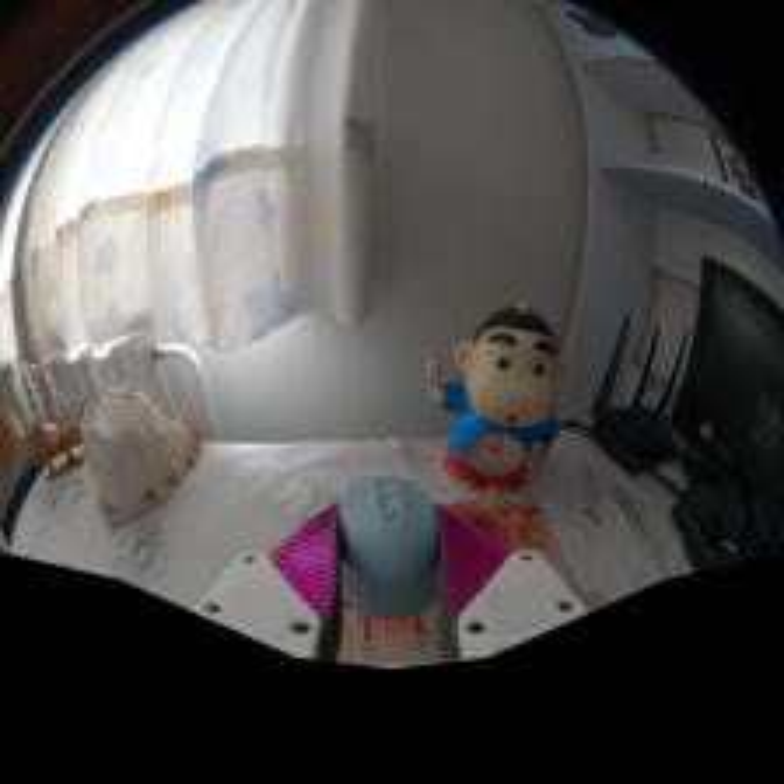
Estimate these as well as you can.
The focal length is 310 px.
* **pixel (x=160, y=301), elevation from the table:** 0.192 metres
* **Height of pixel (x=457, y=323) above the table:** 0.108 metres
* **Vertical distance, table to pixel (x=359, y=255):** 0.239 metres
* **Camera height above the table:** 0.286 metres
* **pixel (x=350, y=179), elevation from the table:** 0.362 metres
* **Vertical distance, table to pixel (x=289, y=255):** 0.237 metres
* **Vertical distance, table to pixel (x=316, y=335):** 0.077 metres
